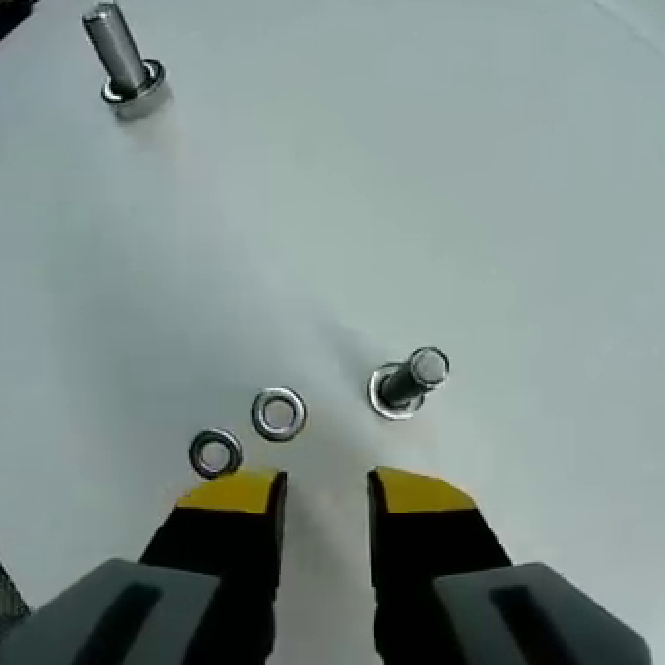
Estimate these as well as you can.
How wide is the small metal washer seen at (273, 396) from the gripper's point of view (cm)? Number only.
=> 1.9
